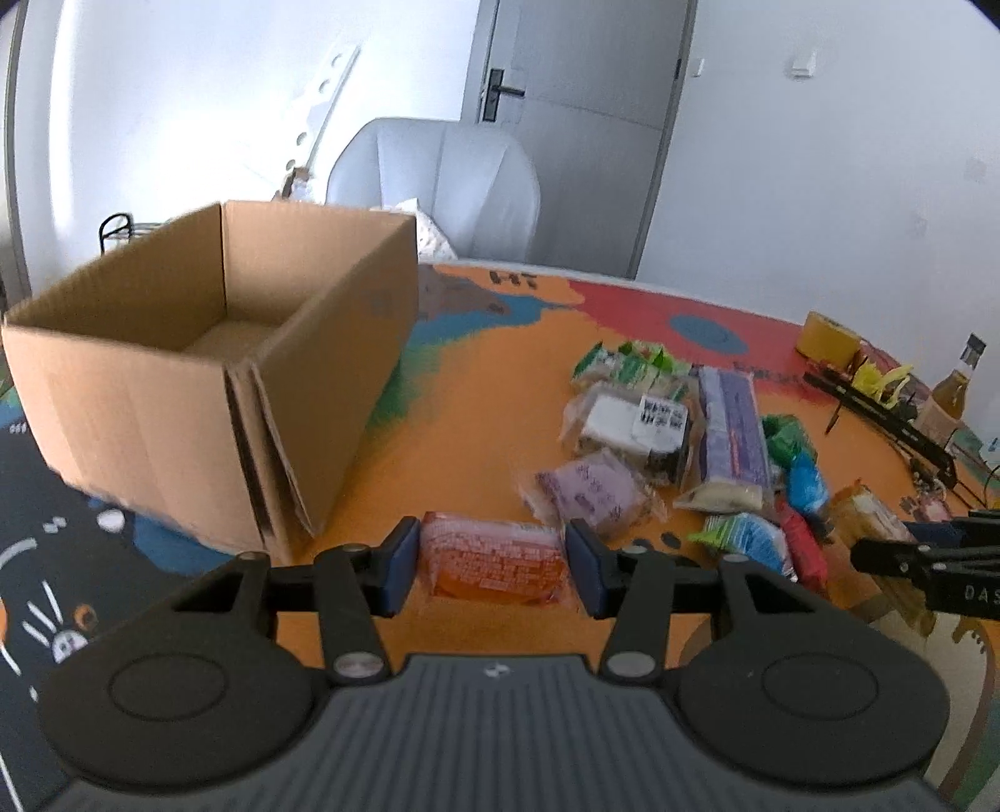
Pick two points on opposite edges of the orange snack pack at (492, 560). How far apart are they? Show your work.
Physical size ~ 2.6 cm
Edge pixels: (488, 601), (497, 520)
Size in the image = sqrt((497 - 488)**2 + (601 - 520)**2) = 81 px
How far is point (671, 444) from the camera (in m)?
0.243
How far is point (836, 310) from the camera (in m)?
0.849
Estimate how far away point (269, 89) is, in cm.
139.5
